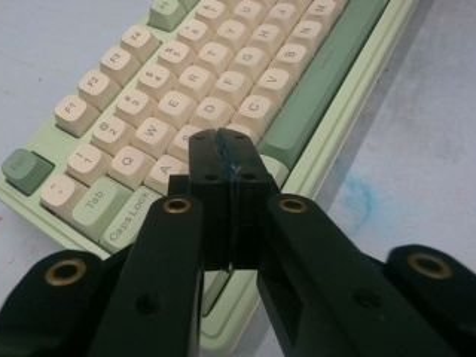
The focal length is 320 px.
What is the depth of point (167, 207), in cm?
7.5
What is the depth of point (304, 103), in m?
0.149
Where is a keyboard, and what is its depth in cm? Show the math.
Position in the image: (259, 67)
Edge pixels: (2, 166), (389, 53)
Size in pixels = √((389 - 2)² + (166 - 53)²) = 403 px
True size ≈ 20.5 cm
Distance = focal length · true size / size in pixels = 320 · 20.5 / 403 = 16.3 cm
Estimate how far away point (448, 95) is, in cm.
16.5
